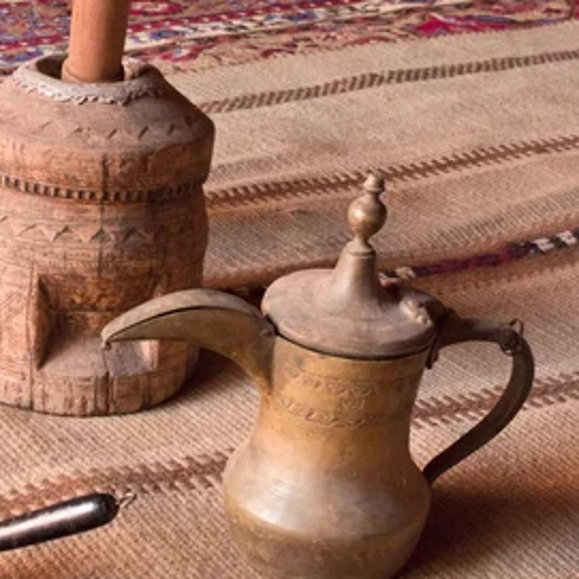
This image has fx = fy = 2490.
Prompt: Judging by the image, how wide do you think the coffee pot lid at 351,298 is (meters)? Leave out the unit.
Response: 0.10

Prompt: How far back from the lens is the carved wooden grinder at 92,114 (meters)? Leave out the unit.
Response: 1.50

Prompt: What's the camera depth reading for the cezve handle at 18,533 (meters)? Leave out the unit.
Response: 1.29

